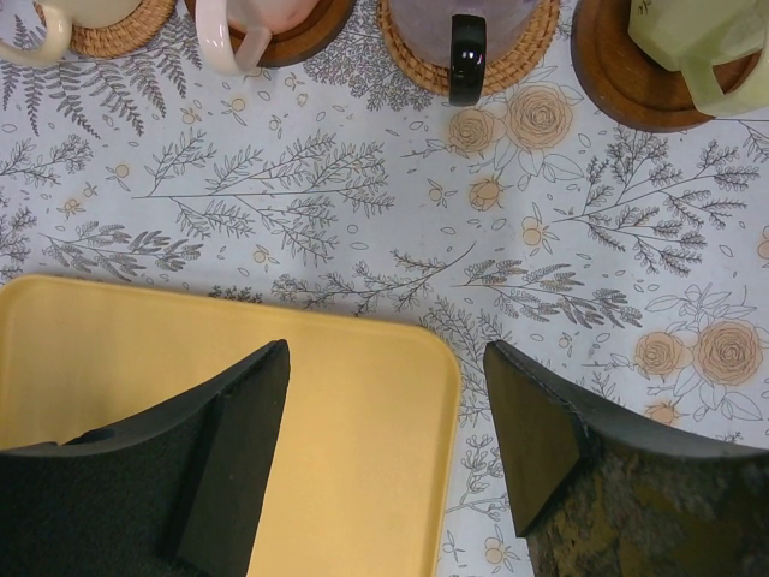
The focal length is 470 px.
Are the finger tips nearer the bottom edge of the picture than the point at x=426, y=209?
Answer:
yes
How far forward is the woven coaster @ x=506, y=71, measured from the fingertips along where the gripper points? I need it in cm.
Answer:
20 cm
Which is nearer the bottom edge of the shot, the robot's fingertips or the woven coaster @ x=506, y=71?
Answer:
the robot's fingertips
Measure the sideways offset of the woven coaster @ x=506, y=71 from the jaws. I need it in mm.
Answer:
right: 69 mm
